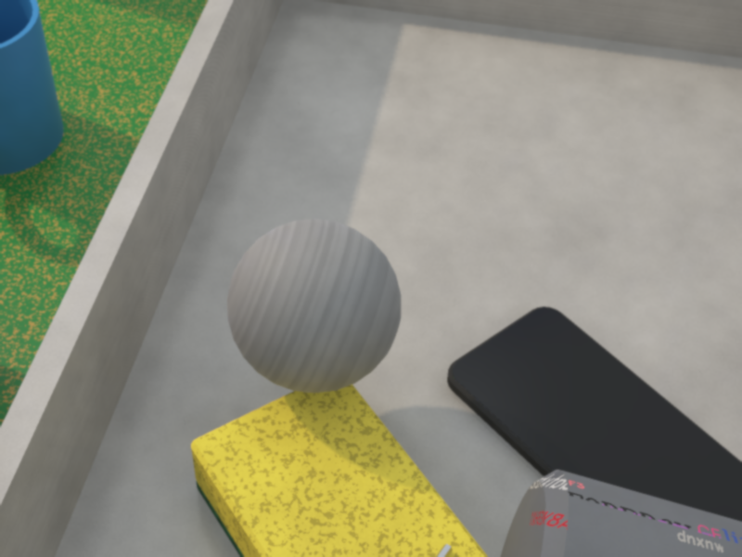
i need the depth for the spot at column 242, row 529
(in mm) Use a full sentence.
The spot at column 242, row 529 lies at roughly 461 mm from the camera.
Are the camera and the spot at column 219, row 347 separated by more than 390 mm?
Yes.
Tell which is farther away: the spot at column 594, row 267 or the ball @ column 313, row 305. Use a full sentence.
Ranking the spot at column 594, row 267 and the ball @ column 313, row 305 by depth, the farther comes out as the spot at column 594, row 267.
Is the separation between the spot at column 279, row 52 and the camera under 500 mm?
No.
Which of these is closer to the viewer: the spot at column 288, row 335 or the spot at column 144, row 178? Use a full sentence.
Between the spot at column 288, row 335 and the spot at column 144, row 178, the one more in the foreground is the spot at column 288, row 335.
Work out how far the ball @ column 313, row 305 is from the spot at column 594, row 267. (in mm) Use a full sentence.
The segment joining the ball @ column 313, row 305 and the spot at column 594, row 267 has a length of 204 mm.
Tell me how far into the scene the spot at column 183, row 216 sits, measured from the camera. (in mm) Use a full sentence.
Relative to the camera, the spot at column 183, row 216 sits at a depth of 598 mm.
